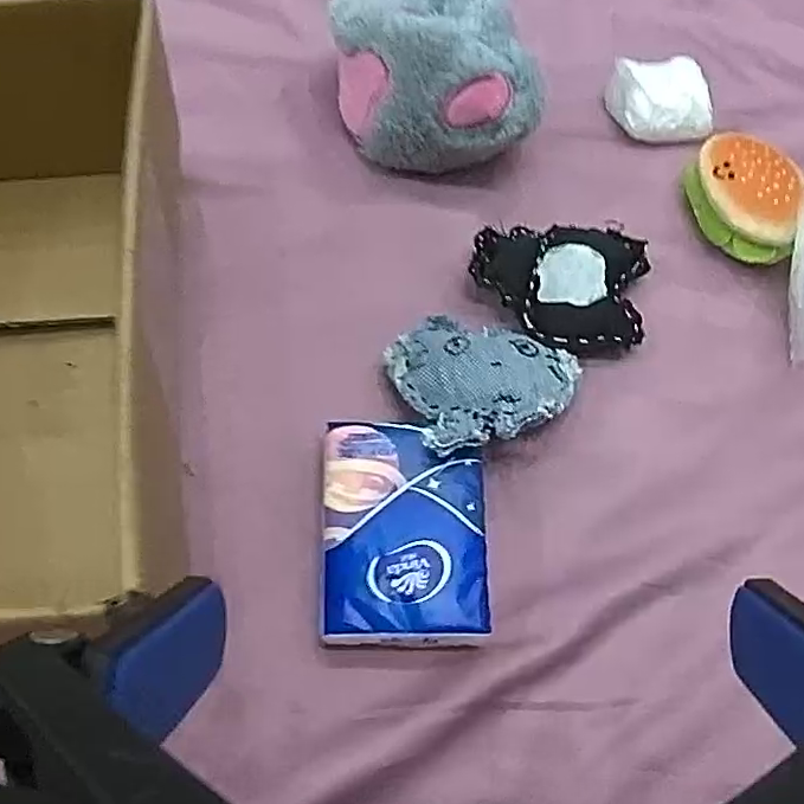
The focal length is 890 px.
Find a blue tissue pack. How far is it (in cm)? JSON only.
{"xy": [404, 538], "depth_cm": 26.7}
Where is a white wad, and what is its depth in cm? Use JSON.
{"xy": [658, 96], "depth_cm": 37.5}
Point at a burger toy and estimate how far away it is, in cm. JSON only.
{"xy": [745, 194], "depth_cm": 34.3}
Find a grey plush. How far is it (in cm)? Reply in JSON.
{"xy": [437, 76], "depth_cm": 31.5}
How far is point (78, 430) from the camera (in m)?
0.277
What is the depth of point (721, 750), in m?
0.260
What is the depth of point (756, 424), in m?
0.323
